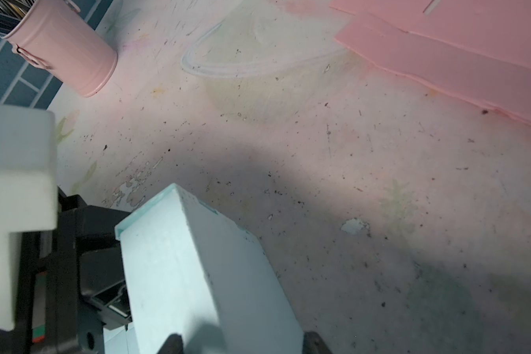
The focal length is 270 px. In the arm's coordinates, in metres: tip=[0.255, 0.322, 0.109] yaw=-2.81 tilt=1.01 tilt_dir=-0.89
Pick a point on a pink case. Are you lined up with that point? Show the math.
Pink case: at (53, 38)
Where the gripper would land if lowered vertically: (237, 347)
Gap right in the image ≈ -0.280 m
Gap up in the image ≈ 0.339 m
Image right, in the arm's axes = (cos(yaw), sin(yaw)) = (cos(-2.81), sin(-2.81)) = (-0.946, -0.326)
Image up, in the arm's axes = (-sin(yaw), cos(yaw)) = (0.326, -0.946)
Move = gap right × image right + gap up × image up = -0.280 × (-0.946, -0.326) + 0.339 × (0.326, -0.946) = (0.375, -0.229) m
Goal = tip + move = (0.255, 0.322) + (0.375, -0.229) = (0.630, 0.093) m
Distance to move = √(0.375² + (-0.229)²) = 0.439 m
Lined up (within 0.02 m)? 0.439 ≥ 0.02, so no
